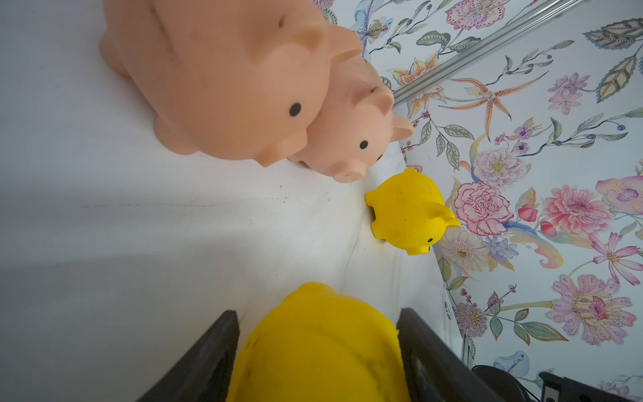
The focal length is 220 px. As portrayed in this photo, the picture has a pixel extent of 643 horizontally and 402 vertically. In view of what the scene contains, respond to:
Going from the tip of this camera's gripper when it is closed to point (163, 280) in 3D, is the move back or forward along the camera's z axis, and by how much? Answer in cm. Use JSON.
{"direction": "forward", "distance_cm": 1.8}

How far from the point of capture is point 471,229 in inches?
26.78

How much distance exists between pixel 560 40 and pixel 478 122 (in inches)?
9.78

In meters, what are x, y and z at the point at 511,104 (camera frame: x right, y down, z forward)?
(0.548, -0.245, 0.639)

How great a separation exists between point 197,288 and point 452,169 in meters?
0.780

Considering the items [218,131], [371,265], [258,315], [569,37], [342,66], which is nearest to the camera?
[218,131]

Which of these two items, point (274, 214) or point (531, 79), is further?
point (531, 79)

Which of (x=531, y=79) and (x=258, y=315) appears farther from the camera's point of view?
(x=531, y=79)

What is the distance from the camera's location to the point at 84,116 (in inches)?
4.19

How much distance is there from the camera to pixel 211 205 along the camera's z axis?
0.146m

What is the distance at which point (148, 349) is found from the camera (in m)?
0.101

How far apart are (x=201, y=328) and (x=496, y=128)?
830 mm

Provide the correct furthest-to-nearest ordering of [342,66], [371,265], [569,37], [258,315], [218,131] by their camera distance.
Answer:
[569,37] > [371,265] > [342,66] > [258,315] > [218,131]

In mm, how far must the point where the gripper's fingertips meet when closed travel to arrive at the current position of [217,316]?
68

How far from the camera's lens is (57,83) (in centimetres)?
10.2

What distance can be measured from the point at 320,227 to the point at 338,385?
0.529 ft

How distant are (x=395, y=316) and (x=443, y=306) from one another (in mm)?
338

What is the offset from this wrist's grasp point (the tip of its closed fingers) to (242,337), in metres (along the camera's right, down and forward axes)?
(-0.046, 0.030, 0.041)

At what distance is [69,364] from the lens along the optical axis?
0.083m

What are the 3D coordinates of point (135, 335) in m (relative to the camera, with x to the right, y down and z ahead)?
(-0.081, 0.058, 0.099)

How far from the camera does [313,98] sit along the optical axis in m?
0.119

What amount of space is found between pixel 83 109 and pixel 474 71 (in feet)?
2.924

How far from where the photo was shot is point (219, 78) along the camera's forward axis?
0.298 ft

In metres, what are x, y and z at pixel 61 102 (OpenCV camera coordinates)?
(-0.116, -0.040, 0.101)

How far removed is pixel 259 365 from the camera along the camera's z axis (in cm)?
8.9

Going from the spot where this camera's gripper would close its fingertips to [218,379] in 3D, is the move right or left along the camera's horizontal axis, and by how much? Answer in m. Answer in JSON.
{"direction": "left", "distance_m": 0.036}
